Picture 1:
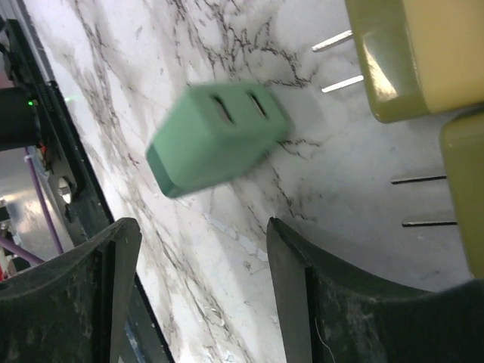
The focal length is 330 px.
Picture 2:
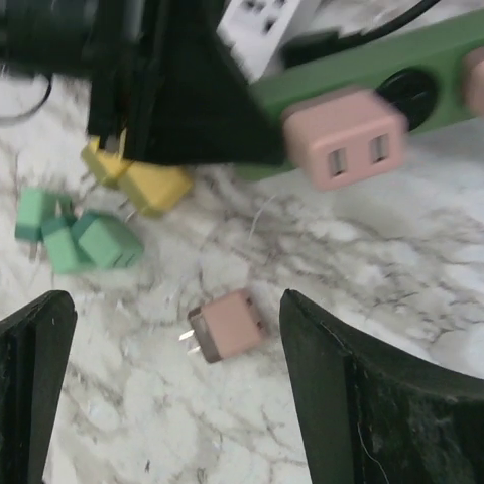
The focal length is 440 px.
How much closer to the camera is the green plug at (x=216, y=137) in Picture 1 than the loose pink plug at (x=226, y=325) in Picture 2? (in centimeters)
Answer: 19.5 cm
